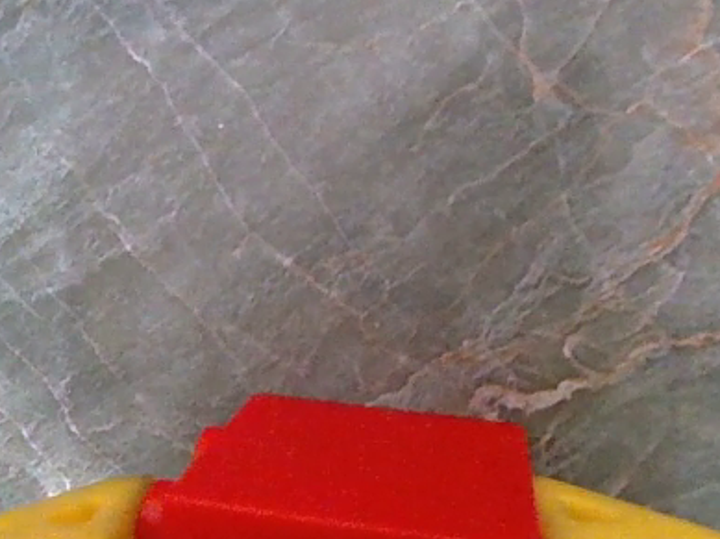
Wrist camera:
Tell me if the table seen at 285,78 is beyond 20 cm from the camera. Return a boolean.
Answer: False
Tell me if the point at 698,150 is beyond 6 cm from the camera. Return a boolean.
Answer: True
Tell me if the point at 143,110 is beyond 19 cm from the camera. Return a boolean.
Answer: False
